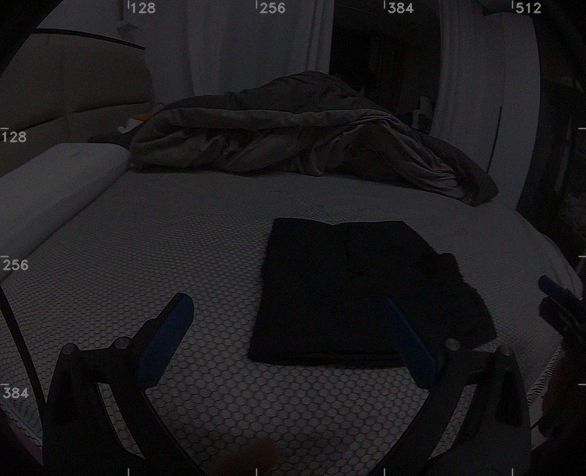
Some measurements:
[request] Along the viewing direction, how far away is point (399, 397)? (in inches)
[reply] 7.1 inches
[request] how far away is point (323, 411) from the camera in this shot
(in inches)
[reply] 6.9 inches
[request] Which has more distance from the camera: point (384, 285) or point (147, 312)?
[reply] Point (384, 285)
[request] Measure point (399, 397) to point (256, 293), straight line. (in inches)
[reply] 9.4 inches
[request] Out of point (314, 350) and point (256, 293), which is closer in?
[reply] Point (314, 350)
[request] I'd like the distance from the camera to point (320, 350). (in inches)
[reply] 8.8 inches
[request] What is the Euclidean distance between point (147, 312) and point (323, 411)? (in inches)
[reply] 9.9 inches
